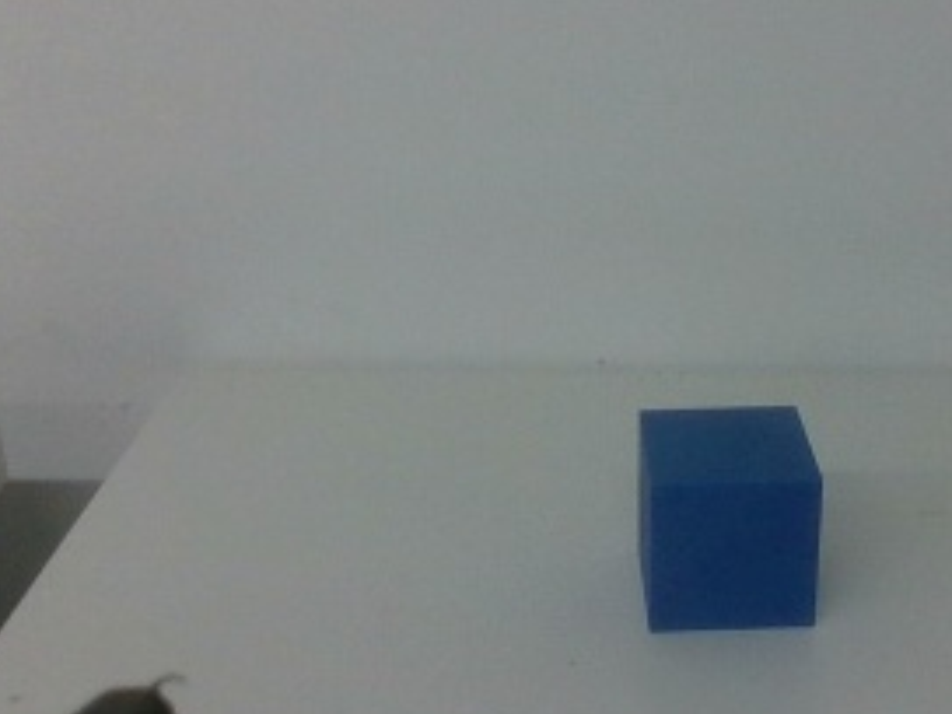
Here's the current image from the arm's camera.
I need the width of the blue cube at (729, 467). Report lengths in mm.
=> 49 mm
